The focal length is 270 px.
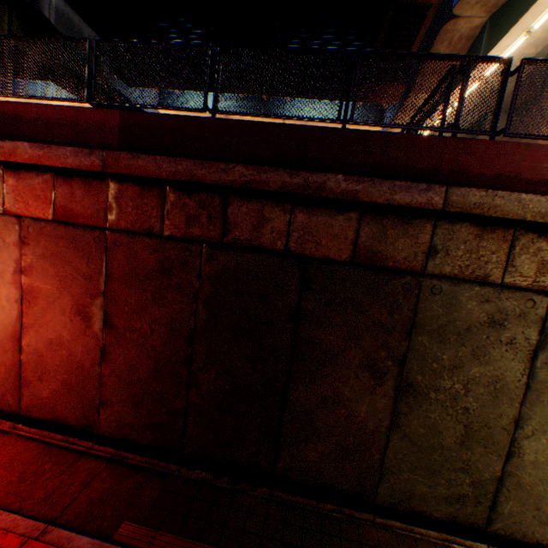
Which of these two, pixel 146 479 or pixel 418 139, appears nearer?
pixel 418 139

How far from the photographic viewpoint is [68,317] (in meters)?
5.91

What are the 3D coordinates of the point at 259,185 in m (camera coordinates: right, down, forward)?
(-0.25, -1.54, 4.76)

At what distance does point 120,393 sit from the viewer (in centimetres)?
594

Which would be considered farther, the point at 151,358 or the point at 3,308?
the point at 3,308

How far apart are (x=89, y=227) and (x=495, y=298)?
766 cm

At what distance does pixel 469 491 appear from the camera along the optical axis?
5.08m

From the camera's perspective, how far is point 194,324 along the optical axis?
549cm

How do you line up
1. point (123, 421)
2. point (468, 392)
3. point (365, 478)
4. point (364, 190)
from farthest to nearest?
point (123, 421)
point (365, 478)
point (468, 392)
point (364, 190)

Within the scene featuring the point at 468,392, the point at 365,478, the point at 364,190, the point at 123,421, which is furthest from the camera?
the point at 123,421

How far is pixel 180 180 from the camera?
4.96 meters

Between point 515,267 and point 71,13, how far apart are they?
71.9 feet

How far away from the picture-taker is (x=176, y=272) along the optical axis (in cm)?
542

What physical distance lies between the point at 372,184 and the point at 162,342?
5000mm

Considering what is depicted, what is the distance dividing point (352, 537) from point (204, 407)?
3563mm

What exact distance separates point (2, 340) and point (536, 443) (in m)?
11.0

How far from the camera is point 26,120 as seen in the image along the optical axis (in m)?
5.68

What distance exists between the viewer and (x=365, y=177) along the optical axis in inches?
178

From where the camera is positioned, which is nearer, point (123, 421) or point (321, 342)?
point (321, 342)

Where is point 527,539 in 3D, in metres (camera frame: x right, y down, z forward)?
(4.63, 4.85, 5.01)

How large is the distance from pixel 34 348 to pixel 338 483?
713 centimetres

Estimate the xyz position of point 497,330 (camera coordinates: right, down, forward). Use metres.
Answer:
(3.81, 0.97, 4.68)

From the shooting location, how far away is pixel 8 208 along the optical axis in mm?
5754
